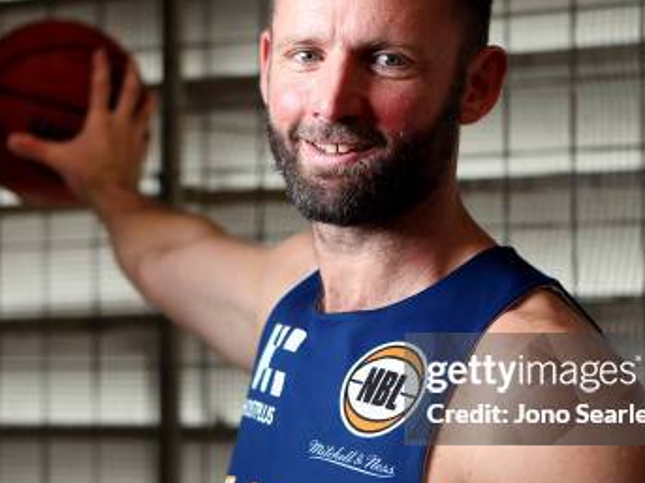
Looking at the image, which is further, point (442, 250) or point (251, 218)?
point (251, 218)

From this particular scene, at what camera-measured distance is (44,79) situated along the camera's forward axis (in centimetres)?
339

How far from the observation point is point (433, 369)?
188 cm

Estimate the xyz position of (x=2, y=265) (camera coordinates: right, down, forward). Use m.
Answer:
(-1.11, 0.08, 4.51)

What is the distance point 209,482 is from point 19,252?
109cm

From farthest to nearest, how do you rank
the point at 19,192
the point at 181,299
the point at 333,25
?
1. the point at 19,192
2. the point at 181,299
3. the point at 333,25

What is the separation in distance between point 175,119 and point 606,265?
1.43 m

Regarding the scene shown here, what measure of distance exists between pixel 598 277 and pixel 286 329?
1481 mm

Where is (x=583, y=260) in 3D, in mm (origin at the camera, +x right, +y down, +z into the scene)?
(699, 50, 3512)

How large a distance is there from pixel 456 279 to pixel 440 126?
9.0 inches

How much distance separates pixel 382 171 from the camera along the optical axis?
1891 mm

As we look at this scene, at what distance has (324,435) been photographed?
78.1 inches

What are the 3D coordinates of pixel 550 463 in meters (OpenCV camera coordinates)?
(0.29, 0.28, 1.65)

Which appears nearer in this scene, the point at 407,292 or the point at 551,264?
the point at 407,292

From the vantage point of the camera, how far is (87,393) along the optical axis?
169 inches

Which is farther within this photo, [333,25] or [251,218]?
[251,218]

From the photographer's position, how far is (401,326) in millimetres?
1981

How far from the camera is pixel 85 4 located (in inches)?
171

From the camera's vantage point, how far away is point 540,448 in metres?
1.68

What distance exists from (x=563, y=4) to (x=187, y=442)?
5.70 feet

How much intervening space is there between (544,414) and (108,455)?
2.75m

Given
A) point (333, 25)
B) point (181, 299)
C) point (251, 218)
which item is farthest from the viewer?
point (251, 218)

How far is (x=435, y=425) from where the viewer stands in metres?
1.82
